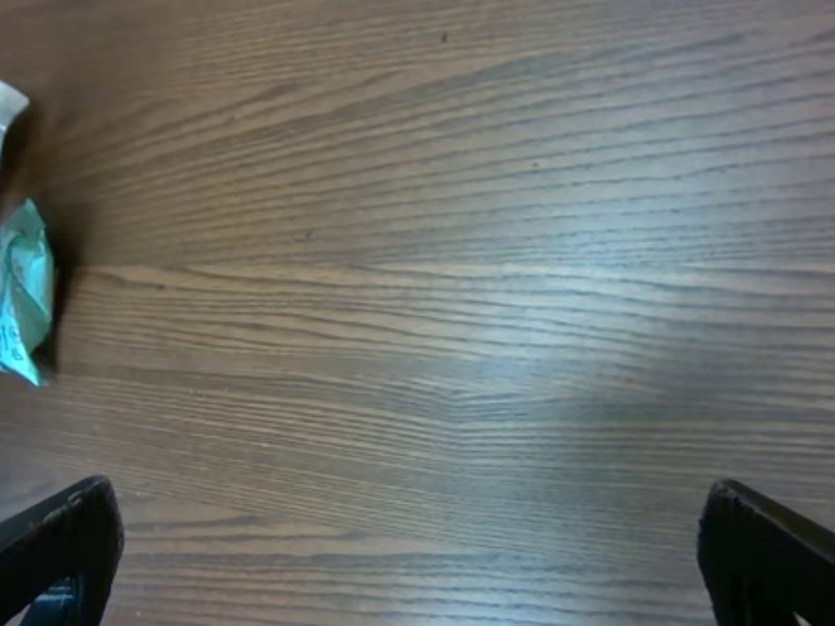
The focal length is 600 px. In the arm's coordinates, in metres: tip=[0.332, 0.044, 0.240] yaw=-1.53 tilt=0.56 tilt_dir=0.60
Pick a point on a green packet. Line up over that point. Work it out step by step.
Green packet: at (2, 327)
Where the gripper would land: (548, 370)
Error right in the image ≈ -0.371 m
Error up in the image ≈ 0.019 m
Image right, in the arm's axes = (cos(yaw), sin(yaw)) = (cos(-1.53), sin(-1.53)) = (0.041, -0.999)
Image up, in the arm's axes = (-sin(yaw), cos(yaw)) = (0.999, 0.041)
Move = error right × image right + error up × image up = -0.371 × (0.041, -0.999) + 0.019 × (0.999, 0.041) = (0.004, 0.371) m
Goal = tip + move = (0.332, 0.044) + (0.004, 0.371) = (0.336, 0.415) m
Distance to move = √(0.004² + 0.371²) = 0.371 m
Lined up to begin with (within 0.02 m)? 0.371 ≥ 0.02, so no
